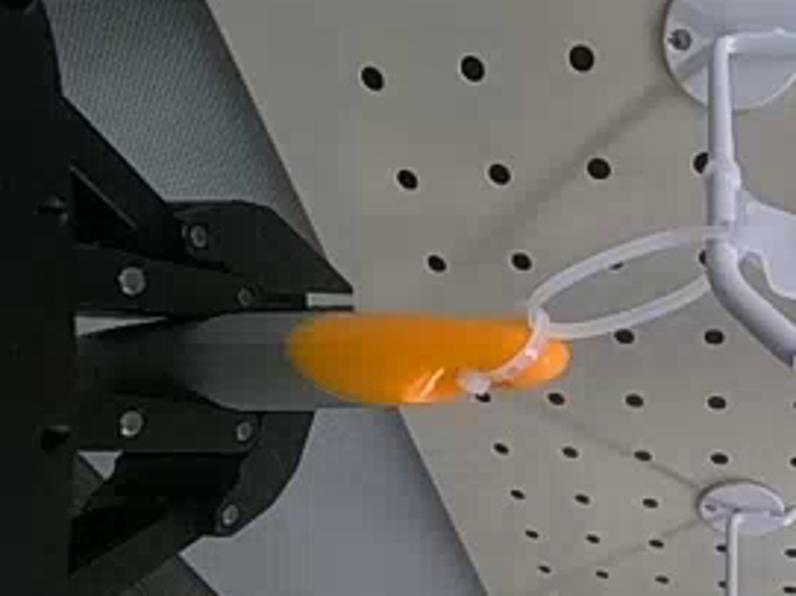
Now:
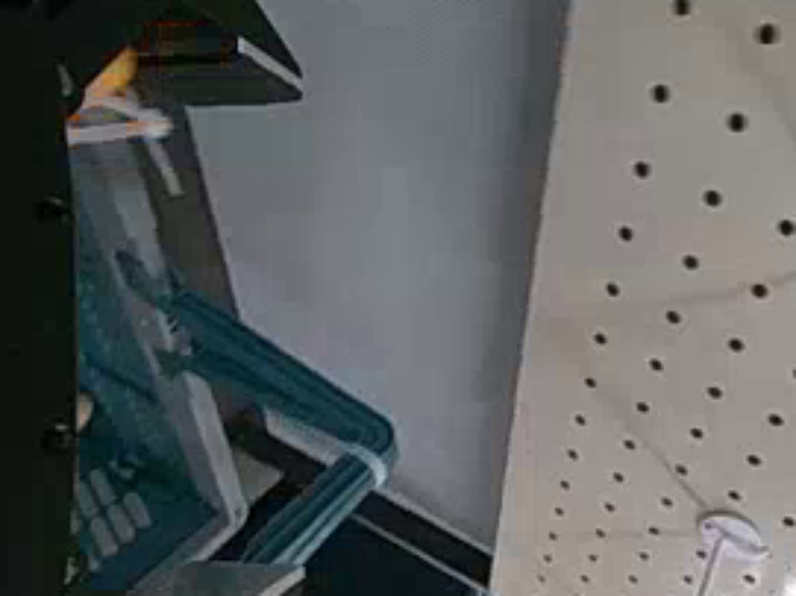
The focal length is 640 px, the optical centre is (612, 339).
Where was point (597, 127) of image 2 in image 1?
[467, 477]
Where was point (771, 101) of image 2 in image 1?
[586, 434]
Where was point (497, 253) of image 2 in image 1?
[445, 543]
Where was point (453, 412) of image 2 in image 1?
out of view
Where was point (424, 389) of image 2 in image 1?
out of view
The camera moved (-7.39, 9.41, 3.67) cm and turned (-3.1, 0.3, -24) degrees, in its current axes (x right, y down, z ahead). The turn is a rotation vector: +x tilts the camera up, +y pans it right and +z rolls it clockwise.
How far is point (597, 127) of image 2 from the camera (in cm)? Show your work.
In image 1: (467, 477)
Lens distortion: small
With the camera's turn undone = (467, 477) rotated by (3.1, -0.3, 24) degrees = (428, 371)
Shift in y = 371 - 127 = 244 px
Pixels from centre = 371 - 339 = 32 px
Depth = (focal length * move down - pixels from centre * move ahead) / shift = (640 * 9.41 - 32 * 3.67) / 244 = (6022.4 - 117.44) / 244 = 5904.96 / 244 = 24.2 cm
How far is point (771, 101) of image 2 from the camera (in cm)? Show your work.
In image 1: (586, 434)
Lens distortion: small
With the camera's turn undone = (586, 434) rotated by (3.1, -0.3, 24) degrees = (554, 381)
Shift in y = 381 - 101 = 280 px
Pixels from centre = 381 - 339 = 42 px
Depth = (focal length * move down - pixels from centre * move ahead) / shift = (640 * 9.41 - 42 * 3.67) / 280 = (6022.4 - 154.14) / 280 = 5868.26 / 280 = 21.0 cm
